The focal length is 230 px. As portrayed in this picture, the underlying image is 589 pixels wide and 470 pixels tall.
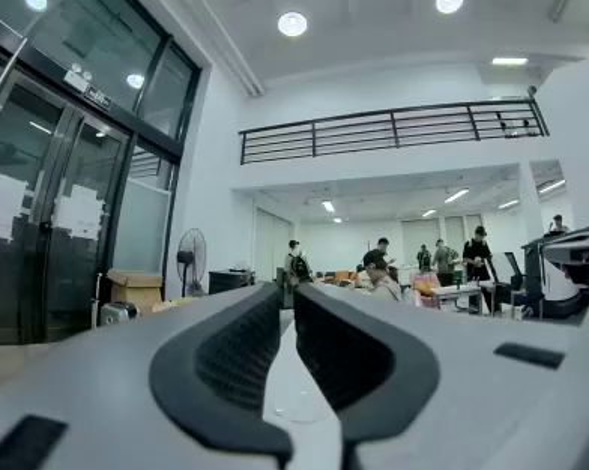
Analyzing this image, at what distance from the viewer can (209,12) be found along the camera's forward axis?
7.915 feet

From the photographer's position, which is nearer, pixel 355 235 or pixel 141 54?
pixel 141 54

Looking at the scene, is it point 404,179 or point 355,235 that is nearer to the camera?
point 404,179

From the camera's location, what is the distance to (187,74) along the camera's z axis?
3.303 meters

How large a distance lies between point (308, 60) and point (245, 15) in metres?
1.871

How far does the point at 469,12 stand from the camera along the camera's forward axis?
278.8 cm

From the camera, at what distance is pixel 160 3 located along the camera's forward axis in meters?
1.910

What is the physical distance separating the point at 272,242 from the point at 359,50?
5.850 m

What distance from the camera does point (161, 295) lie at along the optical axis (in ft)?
10.242

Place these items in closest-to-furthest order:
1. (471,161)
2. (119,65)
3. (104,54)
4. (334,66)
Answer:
(104,54) < (119,65) < (471,161) < (334,66)

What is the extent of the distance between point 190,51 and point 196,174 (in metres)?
2.383

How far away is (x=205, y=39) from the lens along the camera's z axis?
297.6cm

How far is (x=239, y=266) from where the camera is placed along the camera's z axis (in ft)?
12.320

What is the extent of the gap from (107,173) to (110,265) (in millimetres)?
1080

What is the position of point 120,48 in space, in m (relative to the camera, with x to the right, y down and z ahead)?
(-2.422, -2.385, 1.903)

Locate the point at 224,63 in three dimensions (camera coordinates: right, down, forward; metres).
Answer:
(-1.465, -3.462, 3.644)

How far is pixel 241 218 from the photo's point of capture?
4846 millimetres

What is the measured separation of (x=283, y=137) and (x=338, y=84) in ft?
5.887

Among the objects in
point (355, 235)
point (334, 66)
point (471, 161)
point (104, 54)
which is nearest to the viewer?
point (104, 54)

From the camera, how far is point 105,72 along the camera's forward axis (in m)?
1.829

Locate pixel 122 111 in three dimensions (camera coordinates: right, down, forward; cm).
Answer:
(-215.6, -140.5, 208.3)

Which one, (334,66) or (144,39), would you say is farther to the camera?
(334,66)

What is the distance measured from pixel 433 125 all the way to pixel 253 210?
14.266 feet
